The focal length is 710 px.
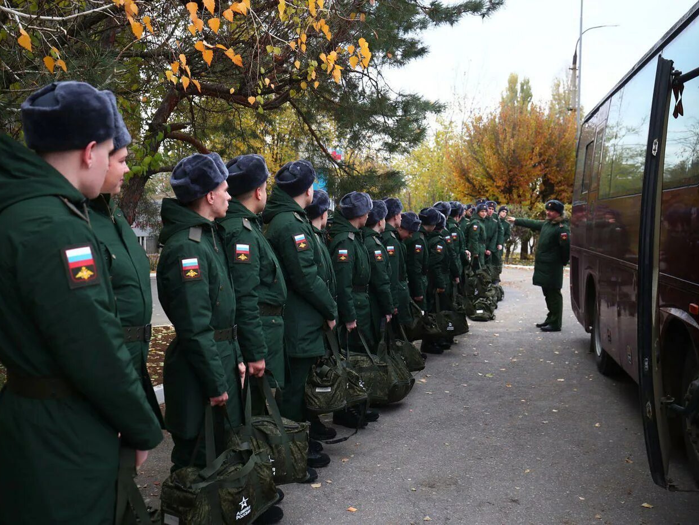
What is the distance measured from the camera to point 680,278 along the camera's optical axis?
4185mm

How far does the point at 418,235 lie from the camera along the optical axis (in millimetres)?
9020

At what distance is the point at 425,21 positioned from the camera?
8.43m

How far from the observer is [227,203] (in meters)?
3.94

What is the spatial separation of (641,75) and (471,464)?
3.97 m

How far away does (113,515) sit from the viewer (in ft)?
7.49

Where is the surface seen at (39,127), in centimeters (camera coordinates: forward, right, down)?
(216, -96, -42)

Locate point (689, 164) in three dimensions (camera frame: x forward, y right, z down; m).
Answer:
(4.30, 2.05, -0.59)

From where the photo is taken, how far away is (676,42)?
17.2ft

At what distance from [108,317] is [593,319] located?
7.94 m

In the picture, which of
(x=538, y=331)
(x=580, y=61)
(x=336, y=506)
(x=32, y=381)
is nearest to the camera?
(x=32, y=381)

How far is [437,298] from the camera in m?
9.70

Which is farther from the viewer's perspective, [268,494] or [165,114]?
[165,114]

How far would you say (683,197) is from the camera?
427 centimetres

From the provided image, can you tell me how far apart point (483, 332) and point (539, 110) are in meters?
24.3

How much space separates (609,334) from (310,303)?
11.4ft

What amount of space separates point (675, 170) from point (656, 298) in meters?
1.25

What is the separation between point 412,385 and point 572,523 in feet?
8.55

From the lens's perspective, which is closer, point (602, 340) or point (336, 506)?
point (336, 506)

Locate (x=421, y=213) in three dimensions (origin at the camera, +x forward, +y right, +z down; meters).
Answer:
(9.73, 0.99, -0.68)

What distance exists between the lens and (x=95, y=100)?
2209mm

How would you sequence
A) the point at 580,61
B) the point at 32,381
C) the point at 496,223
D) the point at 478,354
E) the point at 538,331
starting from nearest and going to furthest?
1. the point at 32,381
2. the point at 478,354
3. the point at 538,331
4. the point at 496,223
5. the point at 580,61

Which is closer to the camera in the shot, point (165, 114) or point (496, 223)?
point (165, 114)
